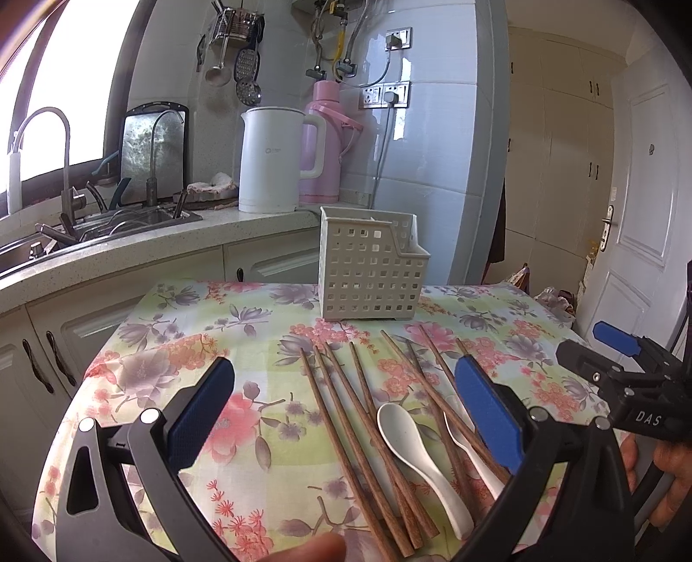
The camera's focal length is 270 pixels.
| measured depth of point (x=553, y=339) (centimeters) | 37.4 |
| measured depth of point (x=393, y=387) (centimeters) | 27.2 |
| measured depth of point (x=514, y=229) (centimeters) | 196.3 |
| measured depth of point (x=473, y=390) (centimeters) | 9.2 |
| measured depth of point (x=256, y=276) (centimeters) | 61.2 |
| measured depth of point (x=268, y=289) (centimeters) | 44.1 |
